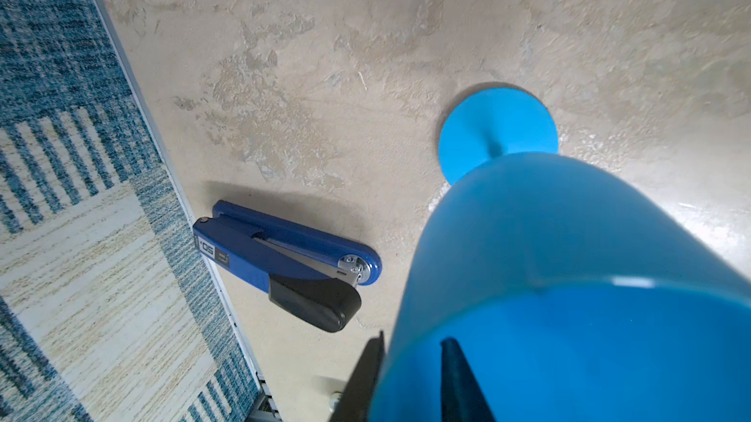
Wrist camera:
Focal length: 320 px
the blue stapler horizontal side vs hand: Left.
